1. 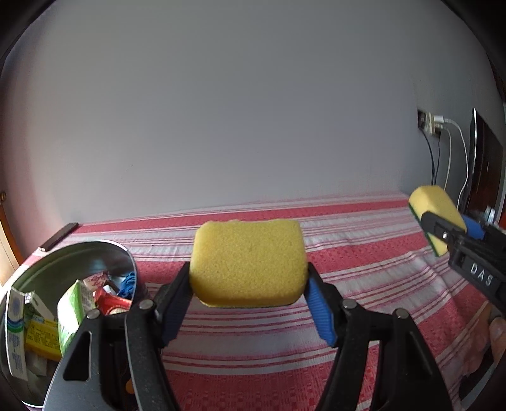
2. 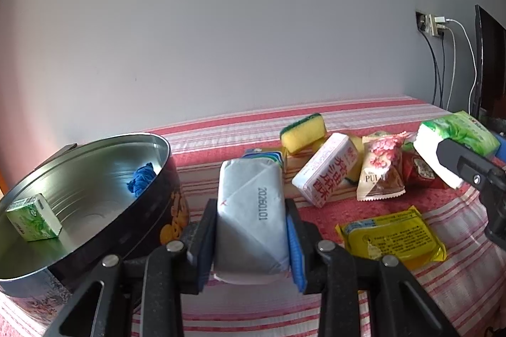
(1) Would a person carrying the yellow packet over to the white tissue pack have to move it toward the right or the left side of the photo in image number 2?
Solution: left
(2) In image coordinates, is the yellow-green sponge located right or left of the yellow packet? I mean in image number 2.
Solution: left
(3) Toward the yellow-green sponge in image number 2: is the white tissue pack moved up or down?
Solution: up
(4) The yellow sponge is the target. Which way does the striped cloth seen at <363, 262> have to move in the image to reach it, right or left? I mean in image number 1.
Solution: left
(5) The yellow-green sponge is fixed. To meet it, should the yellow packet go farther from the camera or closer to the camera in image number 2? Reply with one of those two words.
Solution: farther
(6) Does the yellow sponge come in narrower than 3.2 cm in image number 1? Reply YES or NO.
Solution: NO
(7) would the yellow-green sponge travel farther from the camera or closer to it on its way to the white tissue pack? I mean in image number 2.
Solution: closer
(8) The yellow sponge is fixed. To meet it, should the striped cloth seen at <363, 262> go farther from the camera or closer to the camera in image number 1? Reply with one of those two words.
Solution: closer
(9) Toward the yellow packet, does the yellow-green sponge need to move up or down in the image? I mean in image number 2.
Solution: down
